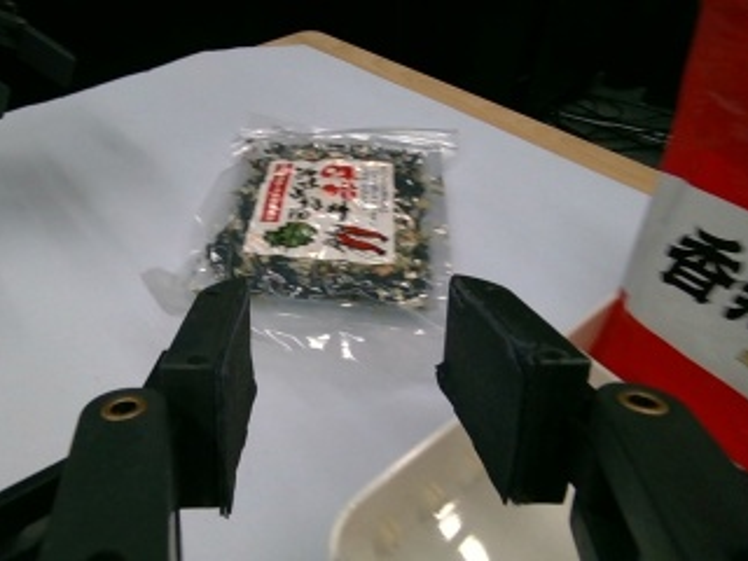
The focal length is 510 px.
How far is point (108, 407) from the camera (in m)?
0.07
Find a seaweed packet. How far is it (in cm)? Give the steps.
Position in the image: (326, 227)
Opposite edges: (216, 204), (445, 220)
Size in pixels = sqrt((445 - 216)**2 + (220 - 204)**2) = 230 px
Real size ~ 16.5 cm
Depth = focal length * real size / size in pixels = 510 * 16.5 / 230 = 36.6 cm
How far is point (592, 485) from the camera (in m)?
0.07
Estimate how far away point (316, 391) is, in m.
0.28
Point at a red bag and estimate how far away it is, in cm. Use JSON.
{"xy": [700, 340], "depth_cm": 20.1}
